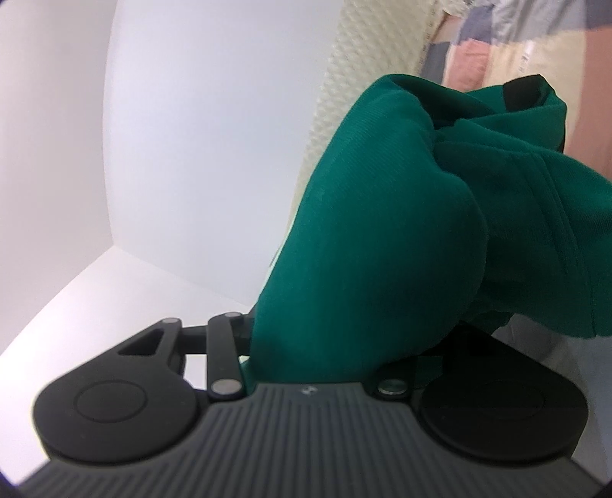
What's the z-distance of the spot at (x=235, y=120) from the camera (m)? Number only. 1.276
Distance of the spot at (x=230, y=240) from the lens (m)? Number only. 1.667
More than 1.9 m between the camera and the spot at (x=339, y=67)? No.
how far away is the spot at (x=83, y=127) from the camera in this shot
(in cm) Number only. 120.4
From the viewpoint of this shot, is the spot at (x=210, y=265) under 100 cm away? No.
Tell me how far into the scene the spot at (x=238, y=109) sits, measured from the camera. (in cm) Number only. 124.2
